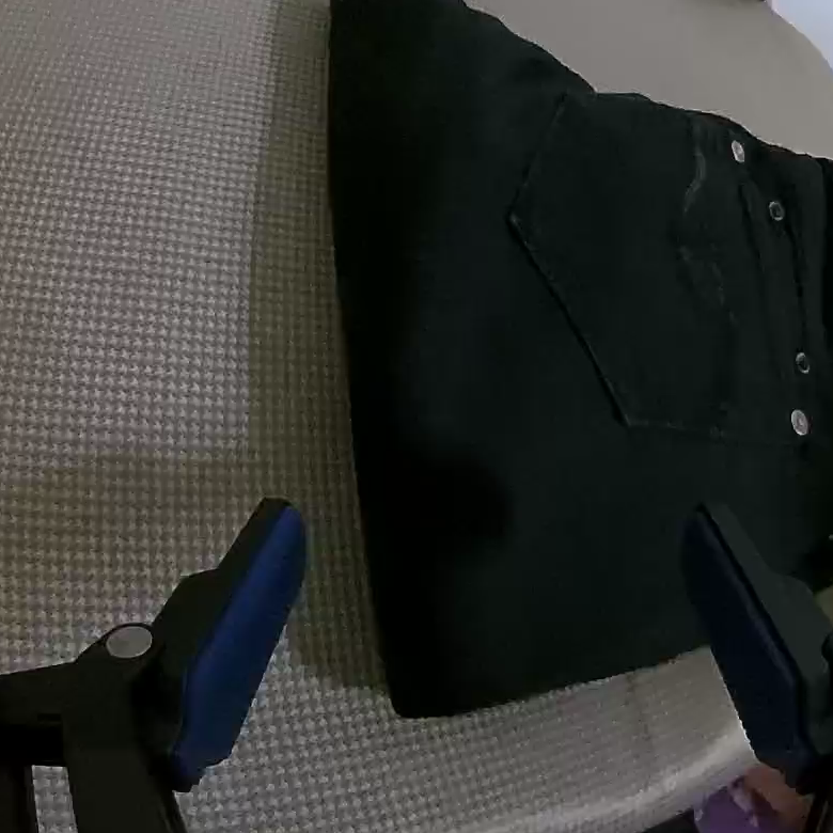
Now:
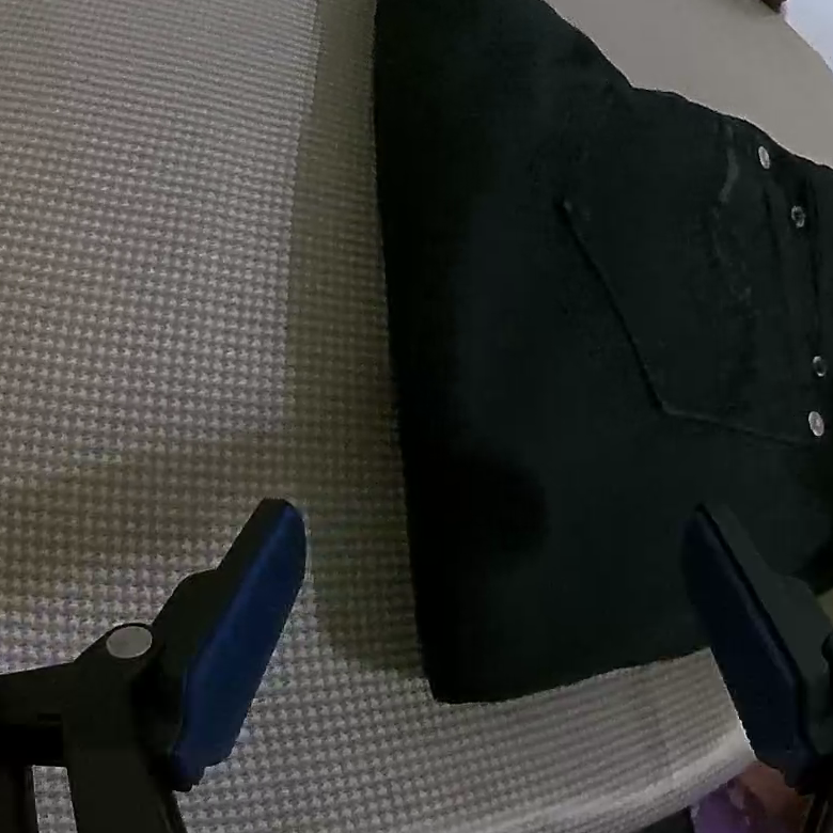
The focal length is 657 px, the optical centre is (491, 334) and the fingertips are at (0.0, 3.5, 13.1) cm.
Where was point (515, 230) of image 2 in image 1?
[462, 247]
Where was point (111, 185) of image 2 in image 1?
[80, 219]
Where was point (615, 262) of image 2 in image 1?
[571, 270]
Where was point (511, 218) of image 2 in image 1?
[456, 235]
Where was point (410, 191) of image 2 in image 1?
[357, 215]
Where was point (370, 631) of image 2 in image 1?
[341, 648]
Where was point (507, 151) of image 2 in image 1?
[453, 169]
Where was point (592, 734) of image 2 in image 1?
[579, 741]
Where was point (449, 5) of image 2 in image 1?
[398, 31]
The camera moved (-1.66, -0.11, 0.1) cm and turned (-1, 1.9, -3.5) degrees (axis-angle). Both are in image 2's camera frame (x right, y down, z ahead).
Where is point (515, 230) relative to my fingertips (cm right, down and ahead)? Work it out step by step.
In image 1: (462, 247)
Lens distortion: small
Without the rotation = (462, 247) rotated by (1, -1.9, 3.5) degrees = (446, 233)
Shift in x = 446 − 515 = -69 px
Pixels from centre = 446 − 491 = -45 px
Depth = (focal length × move right − pixels from centre × move ahead) / shift = (657 × (-1.66) − (-45) × 0.1) / (-69) = (-1090.62 − (-4.5)) / (-69) = -1086.12 / (-69) = 15.7 cm
Right of the camera = (x − centre x) × depth / focal length = (515 − 491) × 15.7 / 657 = 0.6 cm
Down from the camera = (y − centre y) × depth / focal length = (230 − 334) × 15.7 / 657 = -2.5 cm
Offset = (right, down, depth) − fingertips = (0.6, -2.5, 15.7) − (0.0, 3.5, 13.1) = (0.6, -6.0, 2.6) cm
Between the fingers? no
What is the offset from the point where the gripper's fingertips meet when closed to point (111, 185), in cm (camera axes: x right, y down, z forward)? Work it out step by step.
In image 1: (80, 219)
Lens distortion: too large to triangulate
Depth by eye ≈ 14.1 cm
Right of the camera ≈ -9.5 cm
Down from the camera ≈ -3.7 cm
Offset = (right, down, depth) − fingertips = (-9.5, -3.7, 14.1) − (0.0, 3.5, 13.1) = (-9.5, -7.2, 1.0) cm
Between the fingers? no
